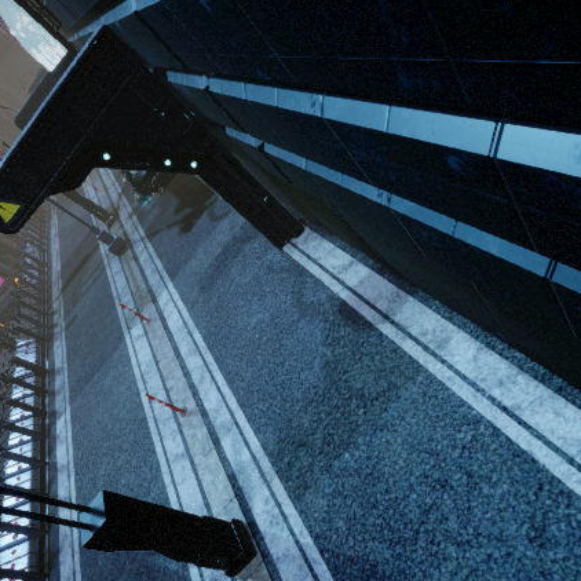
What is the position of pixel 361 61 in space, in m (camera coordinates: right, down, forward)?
(0.32, -0.99, 2.11)

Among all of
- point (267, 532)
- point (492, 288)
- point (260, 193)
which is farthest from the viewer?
point (260, 193)

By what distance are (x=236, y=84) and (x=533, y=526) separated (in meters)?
5.30

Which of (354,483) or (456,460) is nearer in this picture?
(456,460)

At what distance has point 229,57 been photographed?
3.63 metres

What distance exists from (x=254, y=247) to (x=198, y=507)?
20.1 feet

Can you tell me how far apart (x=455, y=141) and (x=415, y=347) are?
15.5 ft

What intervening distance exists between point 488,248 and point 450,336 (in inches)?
142

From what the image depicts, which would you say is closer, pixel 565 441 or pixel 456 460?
pixel 565 441

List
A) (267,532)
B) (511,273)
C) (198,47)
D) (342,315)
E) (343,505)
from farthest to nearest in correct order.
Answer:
(342,315)
(267,532)
(343,505)
(198,47)
(511,273)

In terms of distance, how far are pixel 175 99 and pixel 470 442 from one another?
23.1 ft

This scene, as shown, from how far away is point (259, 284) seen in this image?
32.8 ft

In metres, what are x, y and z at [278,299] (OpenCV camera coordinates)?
(-0.24, 0.24, 9.22)

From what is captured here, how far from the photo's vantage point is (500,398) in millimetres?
5189

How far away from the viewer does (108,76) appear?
7.43m

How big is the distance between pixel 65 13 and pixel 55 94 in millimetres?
4410

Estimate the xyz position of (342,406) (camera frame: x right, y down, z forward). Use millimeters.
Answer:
(802, 1825, 6634)

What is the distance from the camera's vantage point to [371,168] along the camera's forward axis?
3204mm

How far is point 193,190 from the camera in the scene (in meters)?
15.9

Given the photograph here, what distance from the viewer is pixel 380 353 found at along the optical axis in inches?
265

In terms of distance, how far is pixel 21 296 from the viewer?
21.6 metres

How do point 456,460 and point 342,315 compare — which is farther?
point 342,315

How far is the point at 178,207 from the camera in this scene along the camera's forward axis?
1603 centimetres
